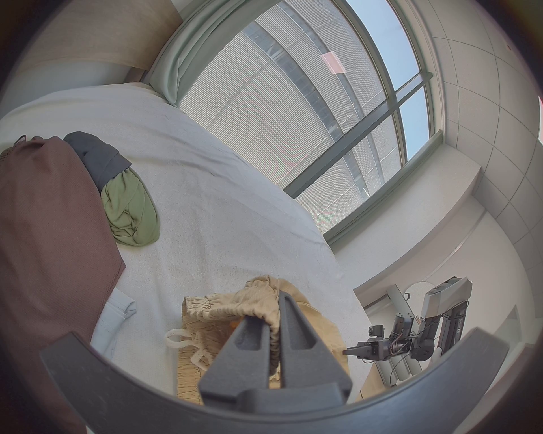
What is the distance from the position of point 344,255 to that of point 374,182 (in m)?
1.109

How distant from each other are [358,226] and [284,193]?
1.309 meters

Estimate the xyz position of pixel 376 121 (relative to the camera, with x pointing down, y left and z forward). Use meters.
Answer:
(-0.968, -1.064, 1.118)

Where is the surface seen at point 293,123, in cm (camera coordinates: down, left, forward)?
(-81.2, -18.9, 112.3)

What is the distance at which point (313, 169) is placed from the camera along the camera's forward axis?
1.432m

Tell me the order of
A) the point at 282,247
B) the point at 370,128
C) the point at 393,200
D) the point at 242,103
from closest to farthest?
1. the point at 282,247
2. the point at 242,103
3. the point at 370,128
4. the point at 393,200

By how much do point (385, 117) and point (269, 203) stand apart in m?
1.566

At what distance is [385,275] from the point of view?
69.26 inches

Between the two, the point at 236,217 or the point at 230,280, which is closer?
the point at 230,280

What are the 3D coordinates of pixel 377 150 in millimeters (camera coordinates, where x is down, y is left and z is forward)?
(-806, -1279, 1425)

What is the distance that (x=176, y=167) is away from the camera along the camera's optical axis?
37.3 cm

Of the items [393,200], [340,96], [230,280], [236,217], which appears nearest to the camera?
[230,280]

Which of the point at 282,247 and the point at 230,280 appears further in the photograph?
the point at 282,247

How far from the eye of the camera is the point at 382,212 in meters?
1.750

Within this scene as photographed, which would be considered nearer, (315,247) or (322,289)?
(322,289)

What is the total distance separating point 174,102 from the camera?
675 mm

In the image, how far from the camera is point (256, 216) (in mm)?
585

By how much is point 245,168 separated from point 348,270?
1.833 m

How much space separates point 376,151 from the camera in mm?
1433

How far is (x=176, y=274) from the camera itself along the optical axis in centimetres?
20.8

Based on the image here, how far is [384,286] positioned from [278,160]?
244.8cm

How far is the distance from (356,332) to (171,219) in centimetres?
86.0

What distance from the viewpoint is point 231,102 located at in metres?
0.881
